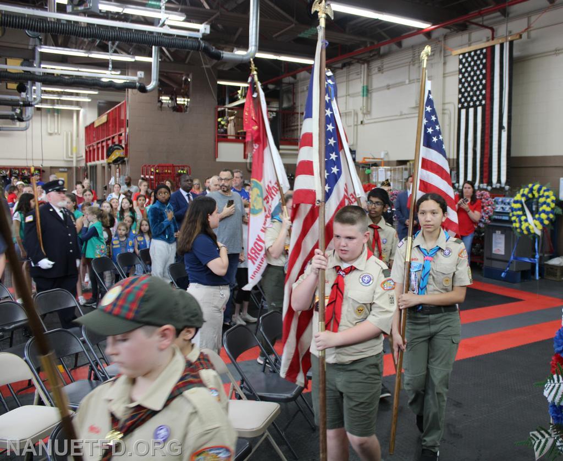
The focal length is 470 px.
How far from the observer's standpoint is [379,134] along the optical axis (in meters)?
14.4

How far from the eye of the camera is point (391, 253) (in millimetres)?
4359

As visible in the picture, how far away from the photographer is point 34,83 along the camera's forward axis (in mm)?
11383

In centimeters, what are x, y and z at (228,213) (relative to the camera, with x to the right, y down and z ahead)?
(-63, -21, 565)

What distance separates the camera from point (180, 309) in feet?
4.52

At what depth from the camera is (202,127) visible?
53.0 feet

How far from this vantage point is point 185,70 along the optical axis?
51.7 feet

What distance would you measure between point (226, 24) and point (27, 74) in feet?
17.5

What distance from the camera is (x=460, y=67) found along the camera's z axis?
11.1 metres

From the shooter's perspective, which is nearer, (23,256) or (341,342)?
(341,342)

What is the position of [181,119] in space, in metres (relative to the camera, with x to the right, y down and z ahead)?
(-3.35, -3.74, 15.84)

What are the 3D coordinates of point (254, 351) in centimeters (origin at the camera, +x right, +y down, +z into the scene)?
(-30, 136, 528)

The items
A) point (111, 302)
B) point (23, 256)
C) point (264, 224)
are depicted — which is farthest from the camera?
point (23, 256)

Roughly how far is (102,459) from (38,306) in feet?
12.1

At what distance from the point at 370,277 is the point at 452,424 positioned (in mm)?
1913

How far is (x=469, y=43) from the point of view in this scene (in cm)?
1135

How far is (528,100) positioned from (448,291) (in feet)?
29.4

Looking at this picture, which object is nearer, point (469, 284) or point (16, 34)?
point (469, 284)

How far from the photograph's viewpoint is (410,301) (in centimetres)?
301

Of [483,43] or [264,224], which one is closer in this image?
[264,224]

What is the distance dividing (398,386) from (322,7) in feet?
7.88

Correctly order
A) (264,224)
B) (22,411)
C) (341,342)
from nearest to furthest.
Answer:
(341,342) < (22,411) < (264,224)

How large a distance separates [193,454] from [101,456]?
0.88 ft
